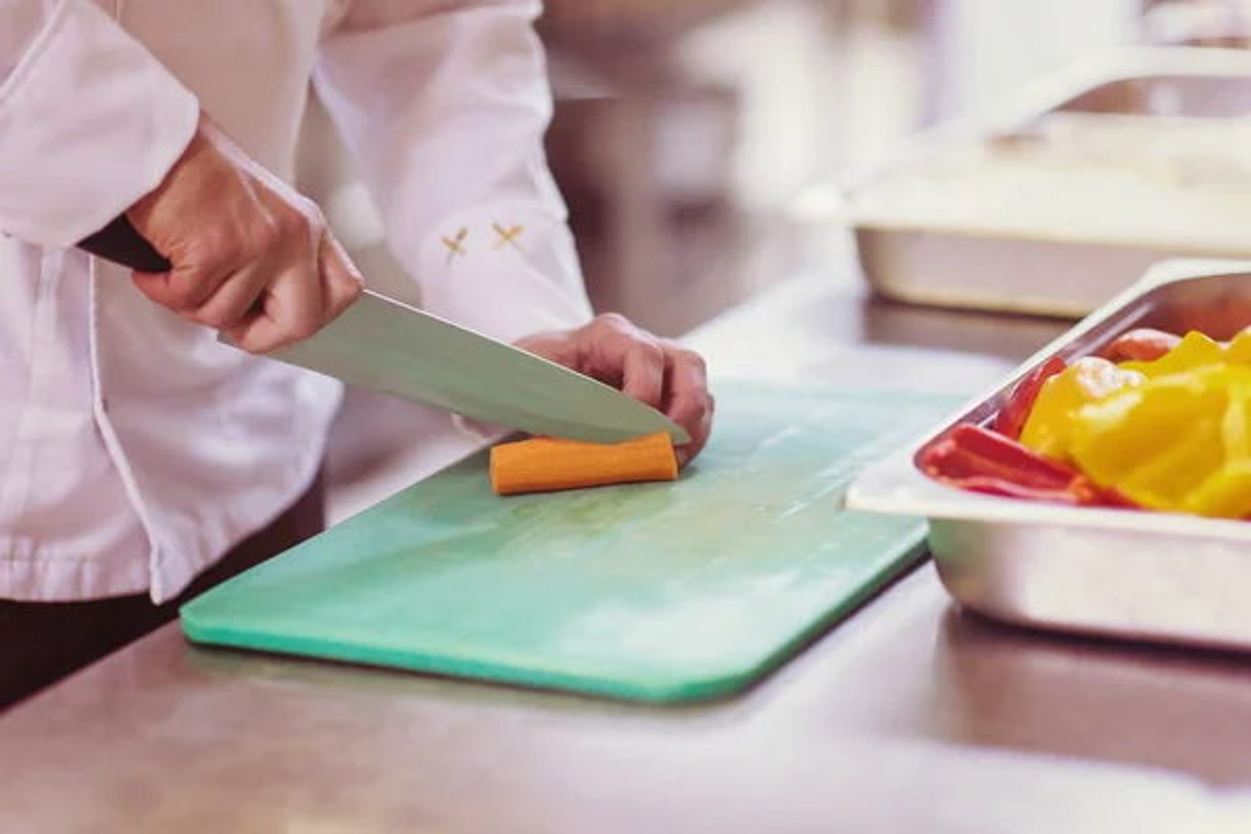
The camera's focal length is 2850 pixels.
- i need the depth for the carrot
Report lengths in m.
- 1.57m.
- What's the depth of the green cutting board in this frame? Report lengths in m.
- 1.45m.
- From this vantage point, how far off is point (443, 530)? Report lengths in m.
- 1.51m.
